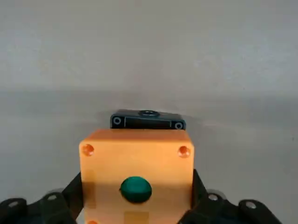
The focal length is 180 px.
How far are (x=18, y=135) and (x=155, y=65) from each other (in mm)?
173

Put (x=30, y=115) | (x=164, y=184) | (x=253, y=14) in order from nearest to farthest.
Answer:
1. (x=164, y=184)
2. (x=253, y=14)
3. (x=30, y=115)

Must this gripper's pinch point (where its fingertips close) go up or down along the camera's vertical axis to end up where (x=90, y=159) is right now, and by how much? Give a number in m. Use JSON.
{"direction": "up", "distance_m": 0.020}

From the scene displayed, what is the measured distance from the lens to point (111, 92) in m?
0.19

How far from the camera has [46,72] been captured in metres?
0.19

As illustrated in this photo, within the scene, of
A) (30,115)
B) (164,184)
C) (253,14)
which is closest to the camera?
(164,184)

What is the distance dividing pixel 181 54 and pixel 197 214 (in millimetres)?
148

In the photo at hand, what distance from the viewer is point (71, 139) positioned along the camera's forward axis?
20.2 cm

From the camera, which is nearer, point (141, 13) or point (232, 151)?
point (141, 13)

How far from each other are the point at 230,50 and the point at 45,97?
20.0cm

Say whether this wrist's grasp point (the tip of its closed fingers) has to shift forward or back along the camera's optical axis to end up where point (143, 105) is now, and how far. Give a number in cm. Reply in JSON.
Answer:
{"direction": "forward", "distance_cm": 3.7}

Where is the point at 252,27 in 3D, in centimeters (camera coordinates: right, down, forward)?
(10.2, -8.6, 17.7)

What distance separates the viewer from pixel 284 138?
0.642 feet

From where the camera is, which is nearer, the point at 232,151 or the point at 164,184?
the point at 164,184

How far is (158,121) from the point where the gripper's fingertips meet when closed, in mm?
48

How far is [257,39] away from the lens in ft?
0.59

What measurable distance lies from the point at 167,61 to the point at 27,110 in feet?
0.53

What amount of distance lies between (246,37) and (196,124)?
101 mm

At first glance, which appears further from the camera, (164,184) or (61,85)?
(61,85)

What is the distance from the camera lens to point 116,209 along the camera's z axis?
0.13m

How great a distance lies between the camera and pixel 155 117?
0.17 meters

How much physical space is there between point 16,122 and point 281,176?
306mm

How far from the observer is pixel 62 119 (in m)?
0.20

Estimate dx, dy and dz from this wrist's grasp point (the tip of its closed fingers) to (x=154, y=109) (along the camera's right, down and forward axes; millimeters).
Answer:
(14, -56, 38)

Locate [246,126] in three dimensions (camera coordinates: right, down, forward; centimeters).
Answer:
(10.5, 1.3, 19.4)

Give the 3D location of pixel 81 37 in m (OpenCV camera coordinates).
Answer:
(-0.069, -0.079, 0.183)

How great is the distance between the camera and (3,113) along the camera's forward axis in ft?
0.65
